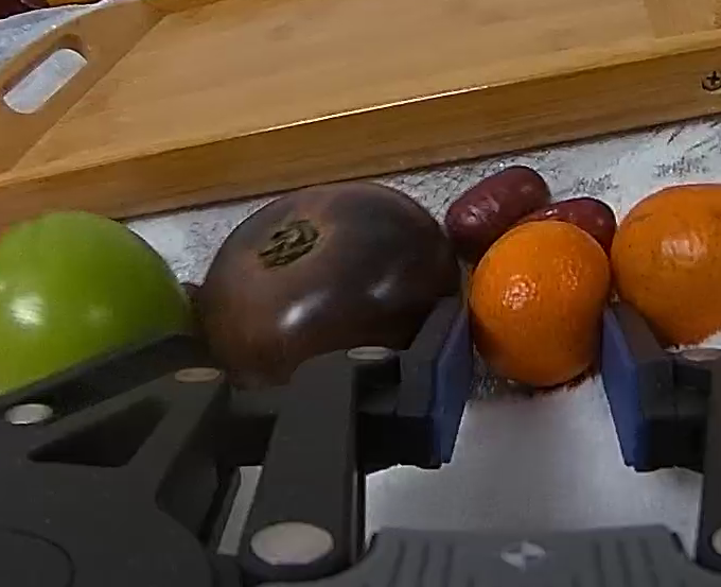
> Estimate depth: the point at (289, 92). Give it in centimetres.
32.5 centimetres
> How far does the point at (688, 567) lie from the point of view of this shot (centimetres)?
5.6 centimetres
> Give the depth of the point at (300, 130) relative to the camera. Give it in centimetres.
25.1 centimetres
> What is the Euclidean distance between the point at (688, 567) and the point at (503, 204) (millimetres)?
136 millimetres
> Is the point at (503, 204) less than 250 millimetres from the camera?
yes
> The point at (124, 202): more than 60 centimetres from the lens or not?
no
